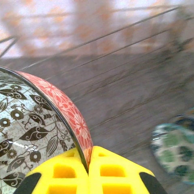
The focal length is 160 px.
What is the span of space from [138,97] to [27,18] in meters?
0.417

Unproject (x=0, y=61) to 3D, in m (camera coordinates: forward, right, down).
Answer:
(0.600, -0.380, -0.140)

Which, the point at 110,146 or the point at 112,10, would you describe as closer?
the point at 110,146

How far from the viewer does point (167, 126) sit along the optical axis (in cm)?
34.5

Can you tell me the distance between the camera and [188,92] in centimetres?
48.5

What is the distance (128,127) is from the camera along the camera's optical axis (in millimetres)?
441

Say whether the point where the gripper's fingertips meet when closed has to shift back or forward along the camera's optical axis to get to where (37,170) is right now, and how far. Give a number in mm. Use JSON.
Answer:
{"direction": "back", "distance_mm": 29}

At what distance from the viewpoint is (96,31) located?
51.1 centimetres

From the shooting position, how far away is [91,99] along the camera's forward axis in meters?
0.492

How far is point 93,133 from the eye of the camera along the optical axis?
1.437 ft

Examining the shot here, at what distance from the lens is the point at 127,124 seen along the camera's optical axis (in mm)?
445

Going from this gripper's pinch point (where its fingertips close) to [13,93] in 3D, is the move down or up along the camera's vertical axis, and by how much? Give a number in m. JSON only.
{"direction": "up", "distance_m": 0.037}

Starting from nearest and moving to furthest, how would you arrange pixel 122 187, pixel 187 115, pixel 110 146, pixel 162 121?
pixel 122 187 < pixel 187 115 < pixel 110 146 < pixel 162 121

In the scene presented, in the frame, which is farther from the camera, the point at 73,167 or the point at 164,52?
the point at 164,52

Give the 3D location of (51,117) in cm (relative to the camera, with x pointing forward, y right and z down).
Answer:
(12.9, -3.8, 1.7)

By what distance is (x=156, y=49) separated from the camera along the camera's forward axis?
568mm

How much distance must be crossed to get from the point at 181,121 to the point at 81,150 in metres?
0.318

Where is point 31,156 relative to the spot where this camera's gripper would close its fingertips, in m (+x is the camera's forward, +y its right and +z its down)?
(0.041, -0.053, 0.017)

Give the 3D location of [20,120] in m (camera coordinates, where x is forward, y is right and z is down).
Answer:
(0.134, -0.066, 0.020)

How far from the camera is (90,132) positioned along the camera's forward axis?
439 mm

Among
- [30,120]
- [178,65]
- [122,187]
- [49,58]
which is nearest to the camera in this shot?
[122,187]

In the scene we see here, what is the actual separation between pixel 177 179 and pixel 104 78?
33.9cm

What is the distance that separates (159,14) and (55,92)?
19.04 inches

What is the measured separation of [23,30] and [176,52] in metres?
0.529

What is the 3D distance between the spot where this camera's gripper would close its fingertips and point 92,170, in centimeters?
2.9

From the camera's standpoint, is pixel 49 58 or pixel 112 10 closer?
pixel 112 10

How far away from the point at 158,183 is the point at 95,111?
414 mm
